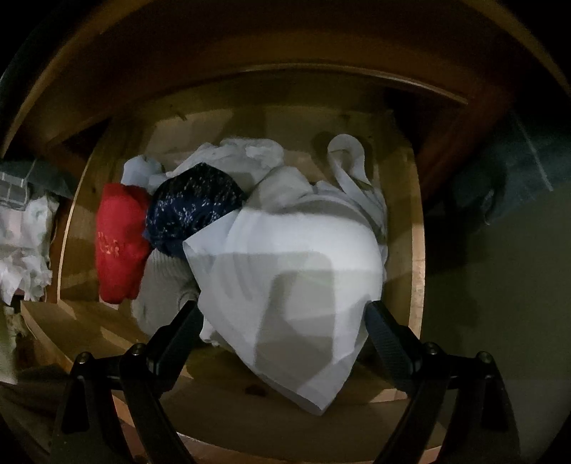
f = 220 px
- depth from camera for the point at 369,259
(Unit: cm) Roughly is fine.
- 13cm.
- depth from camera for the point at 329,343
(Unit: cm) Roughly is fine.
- 11cm.
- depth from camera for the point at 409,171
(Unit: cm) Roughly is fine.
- 14cm.
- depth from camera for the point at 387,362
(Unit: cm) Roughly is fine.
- 8cm.
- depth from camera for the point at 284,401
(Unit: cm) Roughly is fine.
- 11cm.
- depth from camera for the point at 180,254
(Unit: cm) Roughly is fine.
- 16cm.
